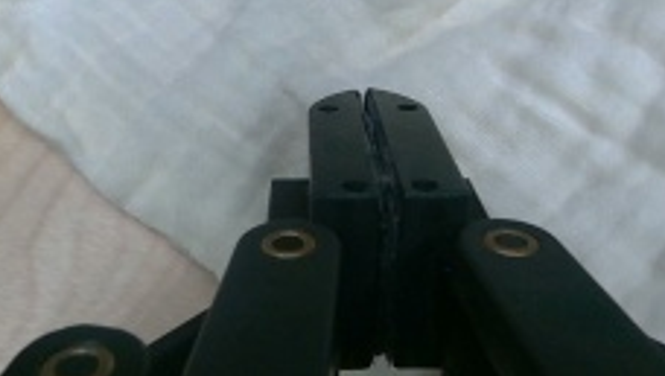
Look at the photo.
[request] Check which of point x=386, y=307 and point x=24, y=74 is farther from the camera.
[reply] It would be point x=24, y=74.
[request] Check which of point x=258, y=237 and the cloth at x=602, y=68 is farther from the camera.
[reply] It would be the cloth at x=602, y=68.
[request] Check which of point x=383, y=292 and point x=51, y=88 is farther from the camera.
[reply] It would be point x=51, y=88.
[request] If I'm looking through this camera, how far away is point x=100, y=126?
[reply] Point x=100, y=126 sits about 11.6 cm away.
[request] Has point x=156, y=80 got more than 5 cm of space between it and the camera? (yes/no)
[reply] Yes.
